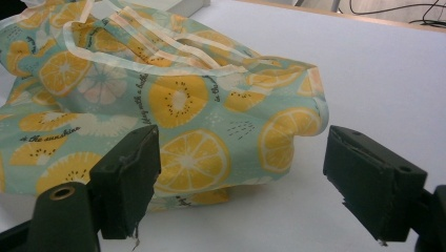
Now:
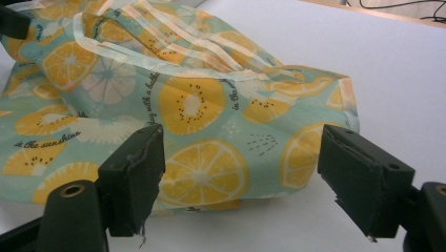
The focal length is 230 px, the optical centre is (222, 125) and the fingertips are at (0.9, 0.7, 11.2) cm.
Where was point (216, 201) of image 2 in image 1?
[203, 186]
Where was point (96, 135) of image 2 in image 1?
[94, 130]
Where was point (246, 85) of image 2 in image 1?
[227, 80]
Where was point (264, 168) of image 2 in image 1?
[243, 150]
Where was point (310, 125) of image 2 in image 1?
[283, 110]
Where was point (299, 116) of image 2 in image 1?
[273, 104]
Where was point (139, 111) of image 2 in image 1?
[132, 109]
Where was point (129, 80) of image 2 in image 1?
[122, 82]
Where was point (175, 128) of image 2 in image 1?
[165, 122]
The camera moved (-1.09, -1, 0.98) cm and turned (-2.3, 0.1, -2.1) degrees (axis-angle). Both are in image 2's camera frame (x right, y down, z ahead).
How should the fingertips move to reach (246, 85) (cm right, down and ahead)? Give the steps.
In image 1: (227, 80)
Lens distortion: small
With the camera's turn undone = (227, 80) rotated by (2.3, -0.1, 2.1) degrees = (228, 71)
Parallax in x = 228 - 246 = -18 px
Pixels from centre = 228 - 222 = 6 px
Depth = (focal length · move right - pixels from centre · move ahead) / parallax = (230 · (-1.09) - 6 · 0.98) / (-18) = (-250.7 - 5.88) / (-18) = -256.58 / (-18) = 14.3 cm
Right of the camera = (x - centre x) · depth / focal length = (246 - 222) · 14.3 / 230 = 1.5 cm
Down from the camera = (y - centre y) · depth / focal length = (85 - 125) · 14.3 / 230 = -2.5 cm
From the fingertips = (right, down, depth) - fingertips = (1.5, -2.5, 14.3) - (0.9, 0.7, 11.2) = (0.6, -3.2, 3.1) cm
Between the fingers? no
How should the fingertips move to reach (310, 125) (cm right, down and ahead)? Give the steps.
In image 1: (283, 110)
Lens distortion: small
With the camera's turn undone = (283, 110) rotated by (2.3, -0.1, 2.1) degrees = (283, 103)
Parallax in x = 283 - 310 = -27 px
Pixels from centre = 283 - 222 = 61 px
Depth = (focal length · move right - pixels from centre · move ahead) / parallax = (230 · (-1.09) - 61 · 0.98) / (-27) = (-250.7 - 59.78) / (-27) = -310.48 / (-27) = 11.5 cm
Right of the camera = (x - centre x) · depth / focal length = (310 - 222) · 11.5 / 230 = 4.4 cm
Down from the camera = (y - centre y) · depth / focal length = (125 - 125) · 11.5 / 230 = 0.0 cm
From the fingertips = (right, down, depth) - fingertips = (4.4, 0.0, 11.5) - (0.9, 0.7, 11.2) = (3.5, -0.7, 0.3) cm
Between the fingers? maybe
